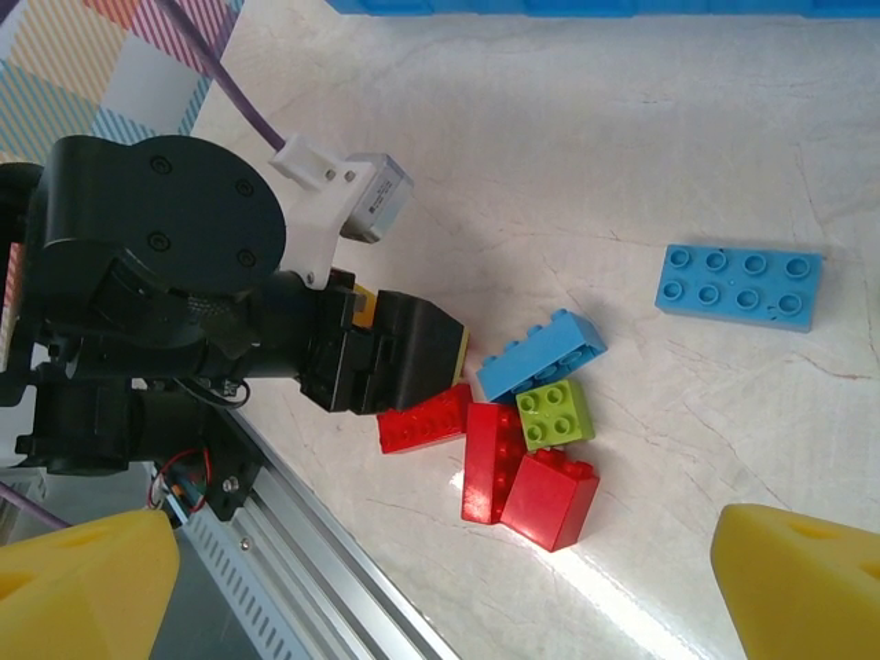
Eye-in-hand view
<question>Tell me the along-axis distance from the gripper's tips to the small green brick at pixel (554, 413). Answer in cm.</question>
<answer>16.9</answer>
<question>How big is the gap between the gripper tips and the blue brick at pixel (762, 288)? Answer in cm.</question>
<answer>21.2</answer>
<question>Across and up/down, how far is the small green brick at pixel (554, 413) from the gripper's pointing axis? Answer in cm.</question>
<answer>6.2 right / 9.2 down</answer>
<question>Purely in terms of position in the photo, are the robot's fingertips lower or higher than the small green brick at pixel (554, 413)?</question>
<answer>lower</answer>
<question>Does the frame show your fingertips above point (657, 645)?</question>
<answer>yes</answer>
